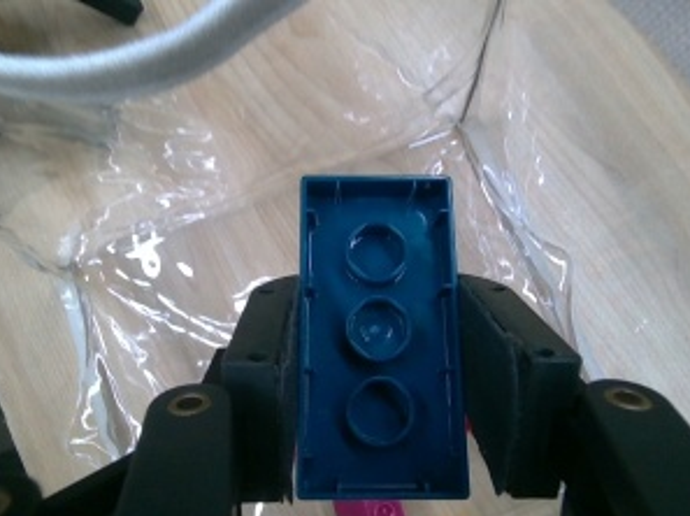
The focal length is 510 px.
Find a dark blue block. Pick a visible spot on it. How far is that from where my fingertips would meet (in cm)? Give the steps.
Where the fingertips would meet: at (373, 308), depth ≈ 11.2 cm
Dark blue block: at (379, 421), depth ≈ 9.3 cm
Ahead = object depth − fingertip depth = 9.3 − 11.2 = -1.9 cm
Right of the fingertips ≈ 0.0 cm
Down from the fingertips ≈ 2.0 cm
Distance = √(ahead² + right² + down²) = √((-1.9)² + 0.0² + 2.0²) = 2.8 cm
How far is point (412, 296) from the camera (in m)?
0.102
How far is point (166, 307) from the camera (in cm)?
27.5
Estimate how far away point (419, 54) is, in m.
0.290
